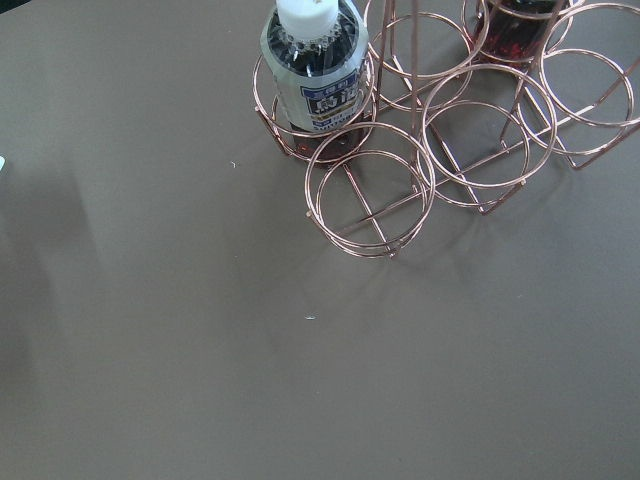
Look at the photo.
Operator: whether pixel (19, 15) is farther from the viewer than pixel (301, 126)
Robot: yes
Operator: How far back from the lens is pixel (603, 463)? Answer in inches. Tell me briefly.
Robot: Roughly 14.7 inches from the viewpoint.
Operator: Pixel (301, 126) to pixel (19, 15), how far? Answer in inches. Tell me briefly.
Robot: approx 15.6 inches
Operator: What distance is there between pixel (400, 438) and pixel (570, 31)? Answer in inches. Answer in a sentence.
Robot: My estimate is 15.5 inches.
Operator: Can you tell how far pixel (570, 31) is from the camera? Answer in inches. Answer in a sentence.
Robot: It's roughly 16.7 inches from the lens.
